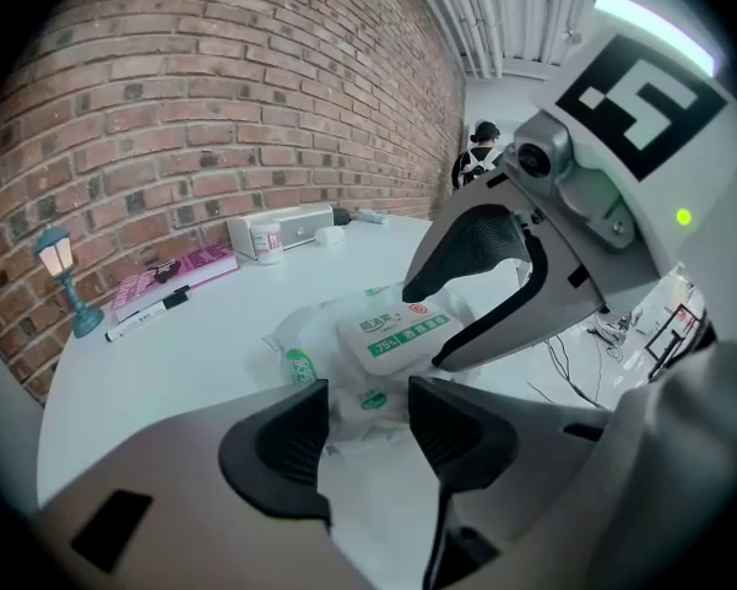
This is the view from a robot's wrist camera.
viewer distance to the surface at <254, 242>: 309 millimetres
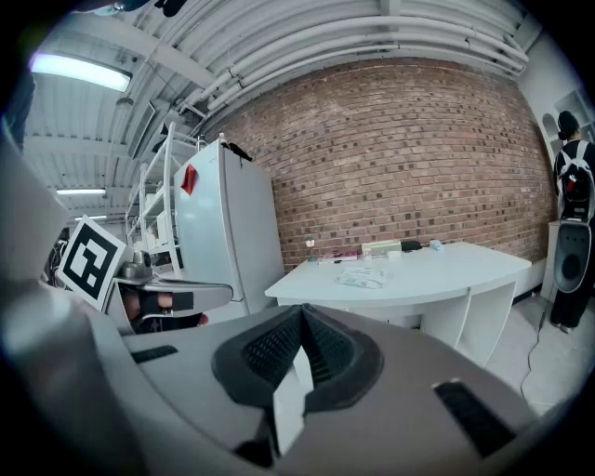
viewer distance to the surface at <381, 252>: 804 millimetres
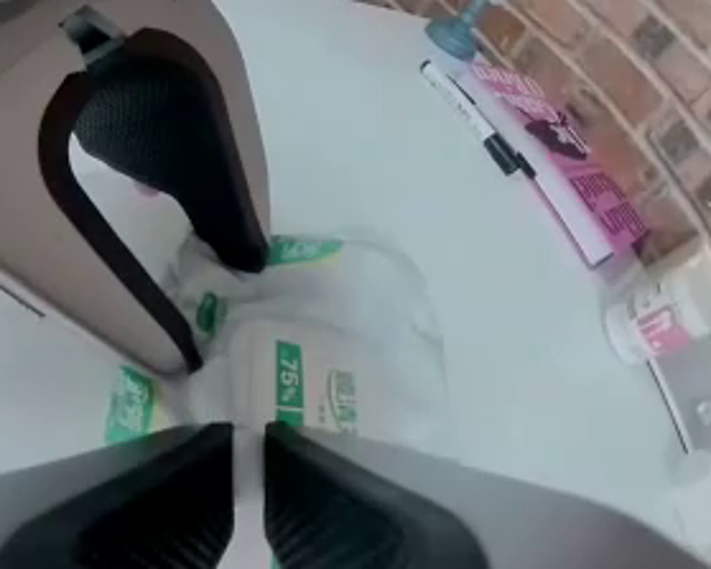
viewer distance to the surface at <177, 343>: 117 millimetres
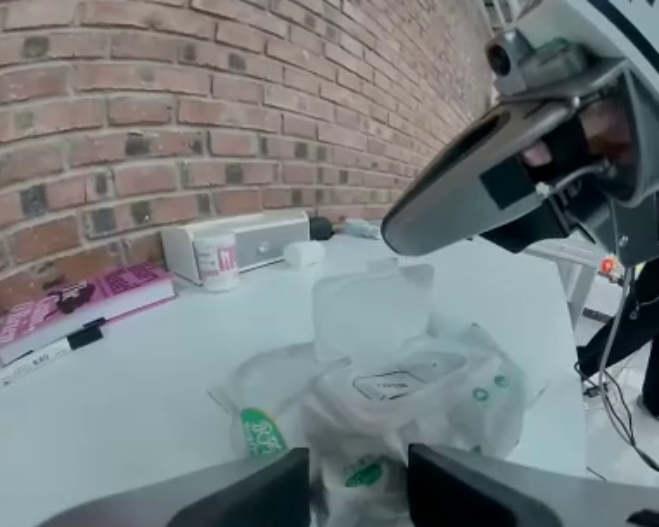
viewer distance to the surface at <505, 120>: 105 millimetres
